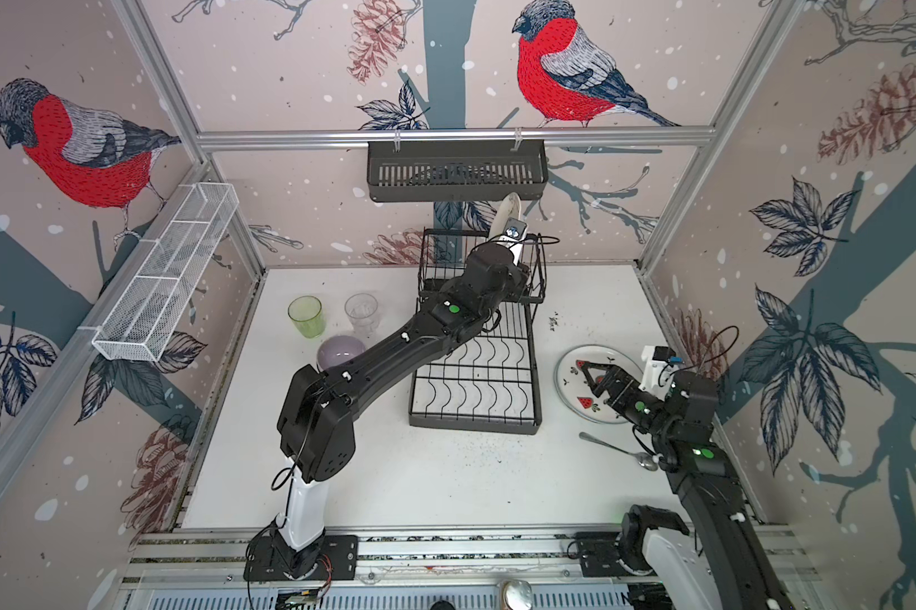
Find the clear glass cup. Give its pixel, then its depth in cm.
(362, 309), 108.9 cm
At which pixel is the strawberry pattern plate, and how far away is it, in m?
(572, 383), 0.963 m
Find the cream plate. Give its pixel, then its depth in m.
(510, 203), 0.870 m
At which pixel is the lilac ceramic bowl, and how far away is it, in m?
(330, 354), 0.941 m
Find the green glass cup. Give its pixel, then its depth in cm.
(305, 311), 102.7 cm
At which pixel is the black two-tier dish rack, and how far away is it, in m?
(490, 383), 0.961 m
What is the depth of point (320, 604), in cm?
70.8
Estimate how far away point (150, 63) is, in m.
0.803
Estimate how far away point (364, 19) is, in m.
0.800
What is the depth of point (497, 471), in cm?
85.2
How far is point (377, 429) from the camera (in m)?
0.901
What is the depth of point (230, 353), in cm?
110.0
